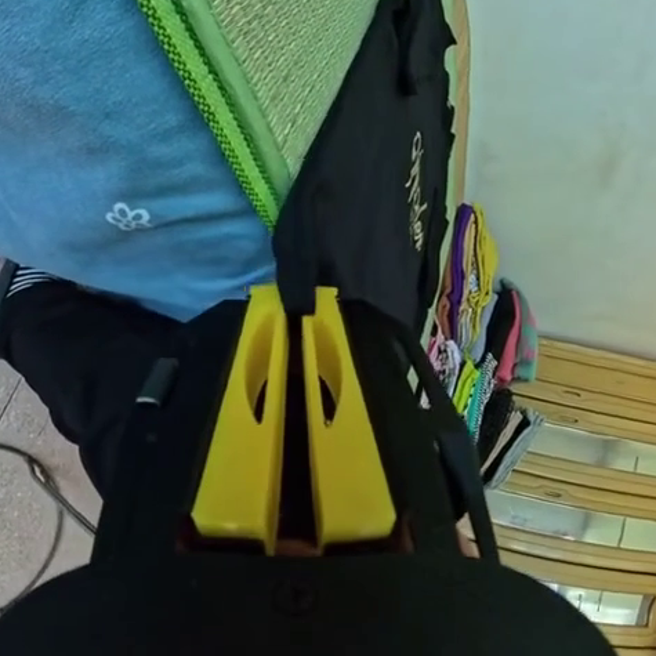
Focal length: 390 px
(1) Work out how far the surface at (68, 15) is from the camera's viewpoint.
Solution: 8.1 cm.
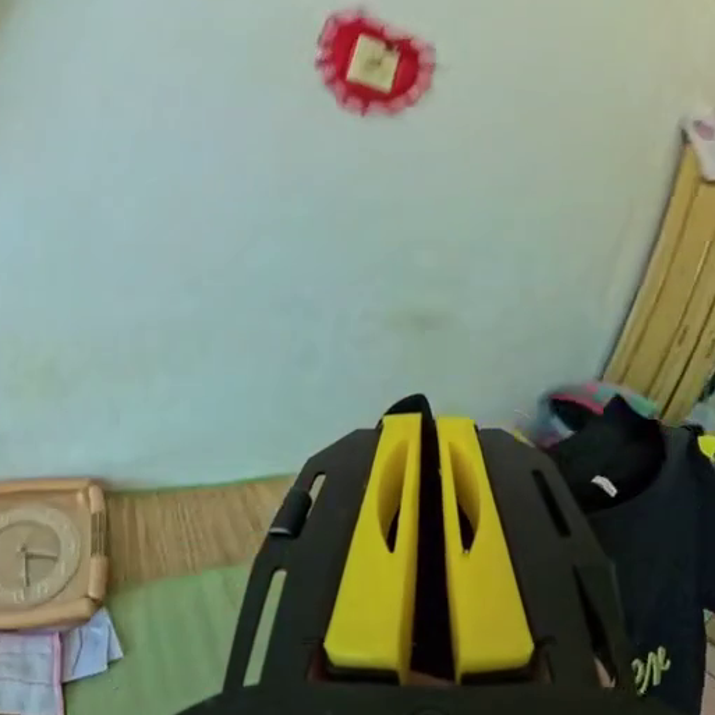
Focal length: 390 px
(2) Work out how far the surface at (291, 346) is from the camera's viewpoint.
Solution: 98.8 cm.
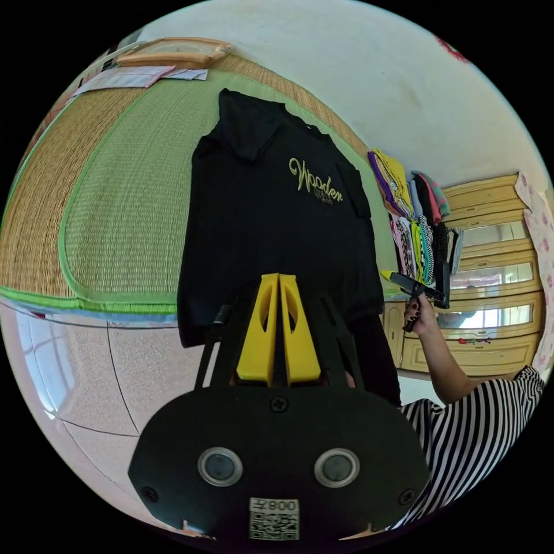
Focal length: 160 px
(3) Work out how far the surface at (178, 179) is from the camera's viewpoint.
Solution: 18.6 cm.
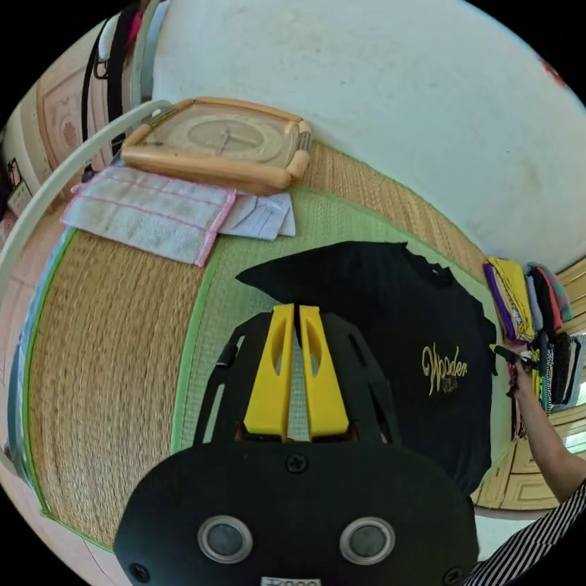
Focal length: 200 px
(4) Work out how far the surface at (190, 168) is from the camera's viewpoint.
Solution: 27.5 cm.
